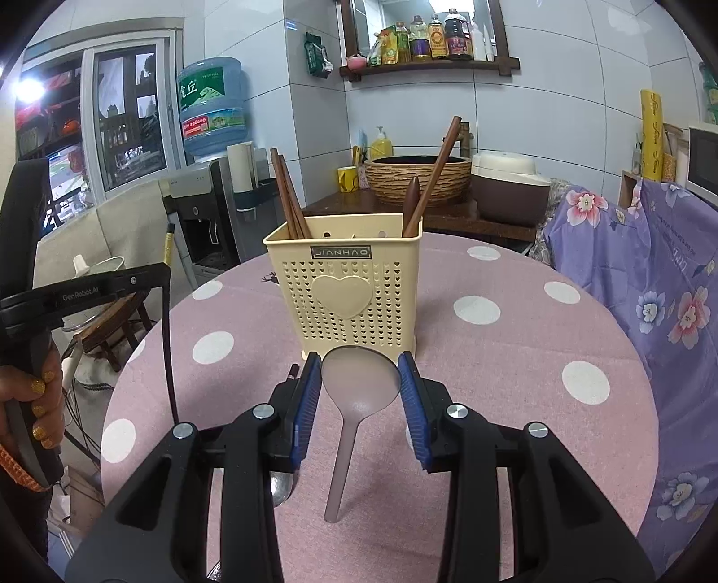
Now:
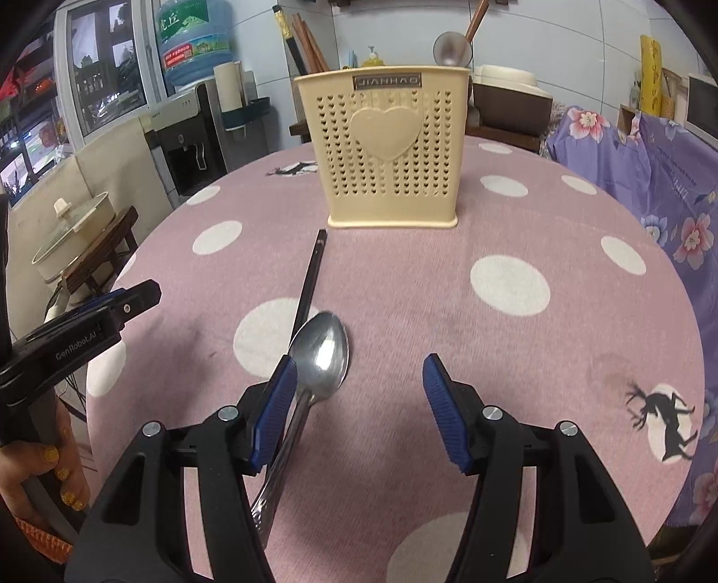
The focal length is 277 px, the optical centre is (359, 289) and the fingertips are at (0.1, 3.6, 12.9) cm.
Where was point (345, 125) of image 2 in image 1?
[308, 287]
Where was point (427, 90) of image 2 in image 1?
[377, 261]
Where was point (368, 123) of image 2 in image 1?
[326, 288]
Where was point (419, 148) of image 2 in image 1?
[373, 309]
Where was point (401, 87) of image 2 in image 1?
[353, 258]
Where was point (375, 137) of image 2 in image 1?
[334, 299]
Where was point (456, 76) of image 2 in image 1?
[404, 247]
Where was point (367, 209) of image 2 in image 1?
[333, 351]
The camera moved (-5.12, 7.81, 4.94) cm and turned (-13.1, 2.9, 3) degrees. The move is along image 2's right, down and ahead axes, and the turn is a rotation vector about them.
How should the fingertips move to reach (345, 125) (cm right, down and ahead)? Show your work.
Same point in image 1: (308, 287)
Lens distortion: too large to triangulate
Depth ≈ 19.8 cm
Right of the camera ≈ -1.2 cm
Down from the camera ≈ -13.5 cm
From the fingertips = (right, down, depth) − fingertips = (-1.2, -13.5, 19.8) − (0.1, 3.6, 12.9) = (-1.3, -17.1, 6.9) cm
Would closing now pinch that exact spot? no
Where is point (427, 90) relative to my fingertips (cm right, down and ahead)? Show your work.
Same point in image 1: (377, 261)
Lens distortion: too large to triangulate
Depth ≈ 16.6 cm
Right of the camera ≈ 5.2 cm
Down from the camera ≈ -15.2 cm
From the fingertips = (right, down, depth) − fingertips = (5.2, -15.2, 16.6) − (0.1, 3.6, 12.9) = (5.1, -18.8, 3.7) cm
Would closing now pinch that exact spot? no
